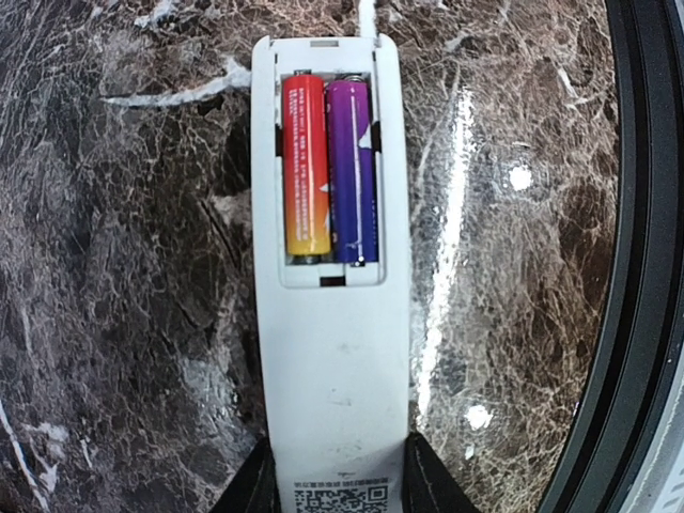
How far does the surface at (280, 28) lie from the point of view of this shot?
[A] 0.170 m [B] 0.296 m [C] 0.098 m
C
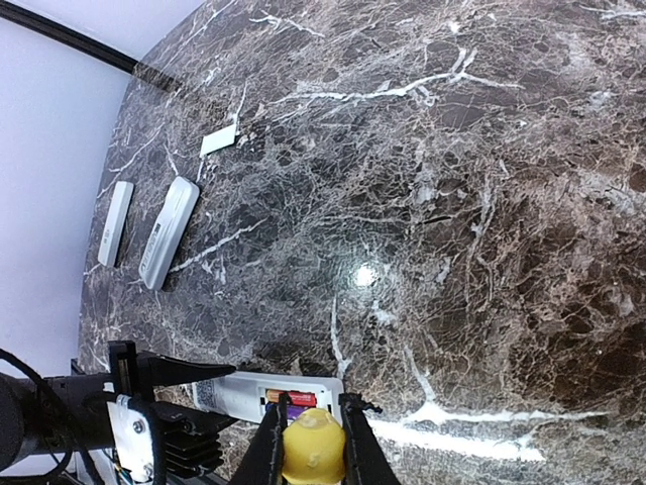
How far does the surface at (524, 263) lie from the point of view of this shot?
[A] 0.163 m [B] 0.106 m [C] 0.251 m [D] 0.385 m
A
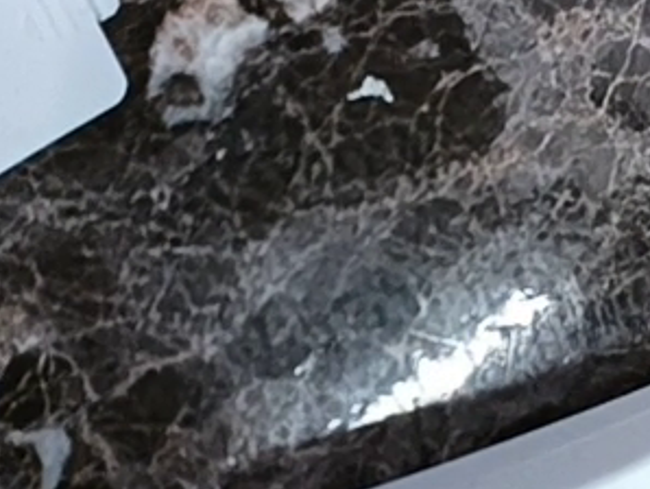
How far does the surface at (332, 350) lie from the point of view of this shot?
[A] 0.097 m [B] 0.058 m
A
